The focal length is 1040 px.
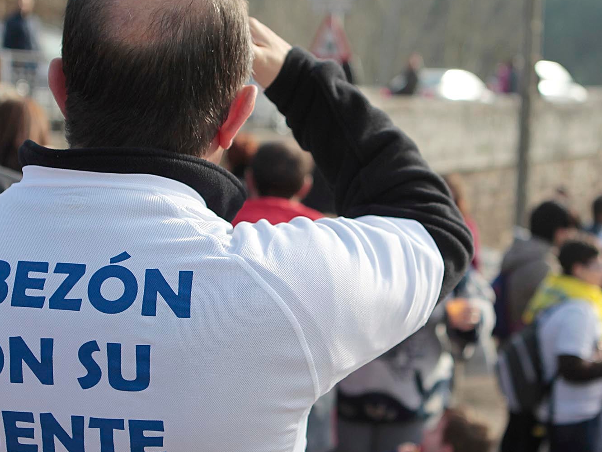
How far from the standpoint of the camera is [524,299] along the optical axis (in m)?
6.30

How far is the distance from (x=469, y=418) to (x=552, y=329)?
1.43 m

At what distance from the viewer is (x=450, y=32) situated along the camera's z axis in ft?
173

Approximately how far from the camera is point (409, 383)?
14.6 ft

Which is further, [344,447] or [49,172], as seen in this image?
[344,447]

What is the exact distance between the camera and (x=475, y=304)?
14.0ft

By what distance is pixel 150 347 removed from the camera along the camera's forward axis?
4.04ft

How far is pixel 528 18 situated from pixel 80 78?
9037 mm

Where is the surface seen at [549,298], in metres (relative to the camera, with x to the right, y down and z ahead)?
(1.28, 0.37, 5.31)

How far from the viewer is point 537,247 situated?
20.8 ft

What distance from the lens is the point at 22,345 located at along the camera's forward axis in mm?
1257

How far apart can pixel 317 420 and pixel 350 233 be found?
2.82 m

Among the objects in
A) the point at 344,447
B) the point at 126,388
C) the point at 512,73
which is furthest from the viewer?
the point at 512,73

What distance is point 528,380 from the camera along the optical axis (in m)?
5.36

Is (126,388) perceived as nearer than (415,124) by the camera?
Yes

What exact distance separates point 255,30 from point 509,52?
54758 millimetres

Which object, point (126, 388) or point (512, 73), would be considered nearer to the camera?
point (126, 388)

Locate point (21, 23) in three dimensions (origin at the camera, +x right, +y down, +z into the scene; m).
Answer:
(-4.02, -2.91, 15.36)

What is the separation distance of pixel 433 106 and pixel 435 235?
11.9m

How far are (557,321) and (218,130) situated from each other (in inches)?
158

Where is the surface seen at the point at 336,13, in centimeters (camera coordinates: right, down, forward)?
(31, -183, 905)

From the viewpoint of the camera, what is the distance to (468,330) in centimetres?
411

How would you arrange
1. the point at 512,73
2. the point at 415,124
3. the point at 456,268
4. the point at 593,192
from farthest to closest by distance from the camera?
the point at 512,73 > the point at 593,192 > the point at 415,124 > the point at 456,268
